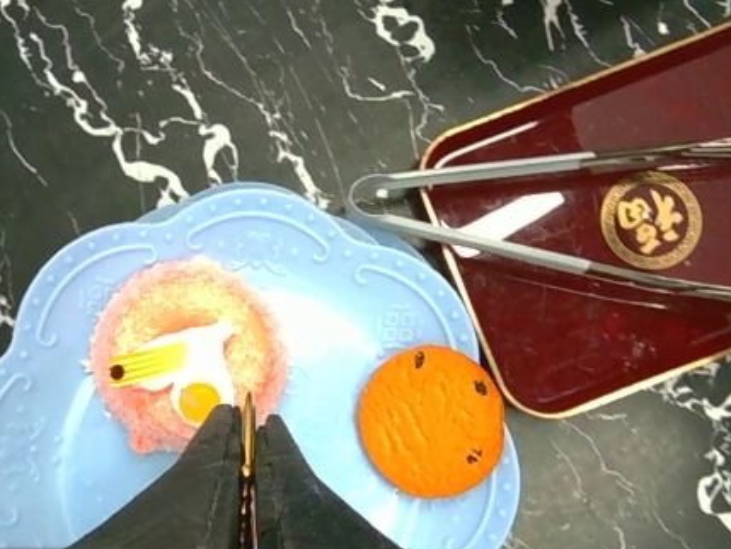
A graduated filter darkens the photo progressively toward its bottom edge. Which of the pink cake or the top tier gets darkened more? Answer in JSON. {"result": "the top tier"}
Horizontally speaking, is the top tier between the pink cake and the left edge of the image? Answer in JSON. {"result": "yes"}
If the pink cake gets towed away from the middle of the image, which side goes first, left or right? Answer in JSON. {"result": "left"}
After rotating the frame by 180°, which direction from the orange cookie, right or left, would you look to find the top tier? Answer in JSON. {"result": "right"}
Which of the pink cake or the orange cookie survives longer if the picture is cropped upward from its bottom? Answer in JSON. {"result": "the pink cake"}
